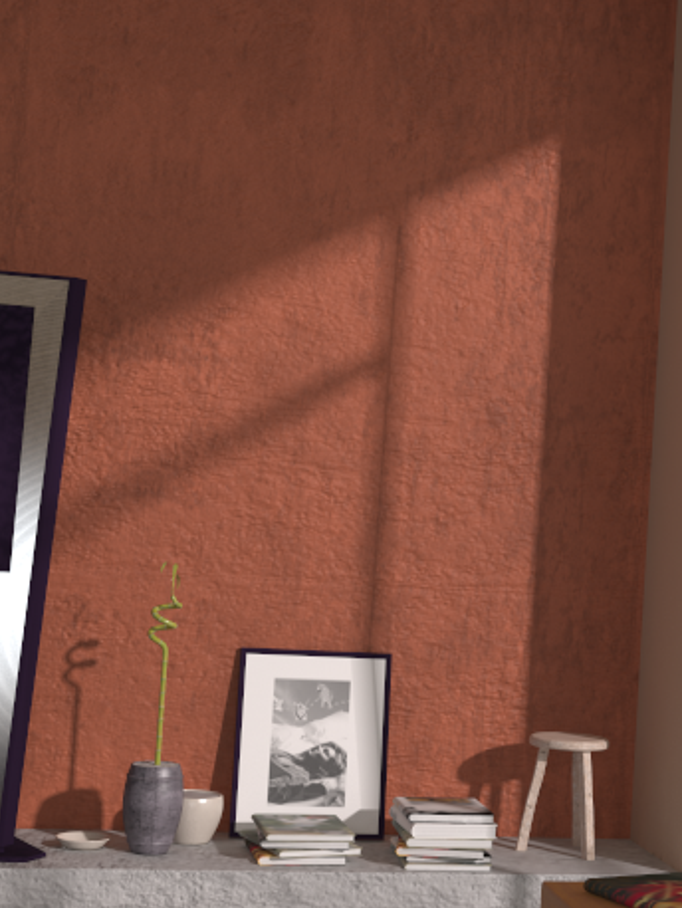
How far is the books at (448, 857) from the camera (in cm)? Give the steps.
Opposite edges: (395, 855), (491, 859)
True span ≈ 27.6 cm
Span in the image = √((491 - 395)² + (859 - 855)²) = 96 px
Focal length ≈ 1760 px
Distance from the camera = focal length · true span / span in the image = 1760 · 27.6 / 96 = 506.0 cm
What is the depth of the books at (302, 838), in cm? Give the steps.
Opposite edges: (261, 835), (355, 835)
True span ≈ 26.6 cm
Span in the image = 355 - 261 = 94 px
Distance from the camera = focal length · true span / span in the image = 1760 · 26.6 / 94 = 498.0 cm
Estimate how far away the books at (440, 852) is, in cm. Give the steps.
Opposite edges: (394, 853), (490, 855)
True span ≈ 27.6 cm
Span in the image = √((490 - 394)² + (855 - 853)²) = 96 px
Distance from the camera = focal length · true span / span in the image = 1760 · 27.6 / 96 = 506.0 cm
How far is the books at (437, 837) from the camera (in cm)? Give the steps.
Opposite edges: (392, 830), (496, 834)
True span ≈ 29.9 cm
Span in the image = √((496 - 392)² + (834 - 830)²) = 104 px
Distance from the camera = focal length · true span / span in the image = 1760 · 29.9 / 104 = 506.0 cm
